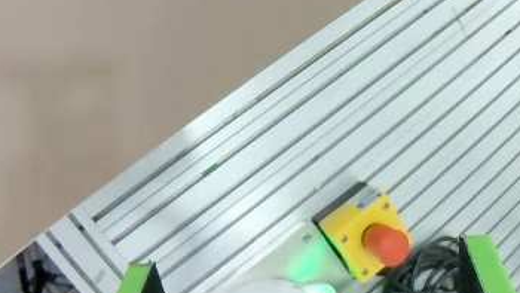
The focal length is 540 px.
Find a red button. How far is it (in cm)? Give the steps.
Location: (382, 241)
Edges: (364, 233), (408, 255)
Size in pixels = sqrt((408 - 364)^2 + (255 - 233)^2) = 49 px
Actual size ≈ 5.0 cm
Distance from the camera = focal length * actual size / size in pixels = 540 * 5.0 / 49 = 55.1 cm
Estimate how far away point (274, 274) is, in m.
0.58
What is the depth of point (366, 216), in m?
0.55
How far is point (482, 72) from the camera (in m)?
0.66
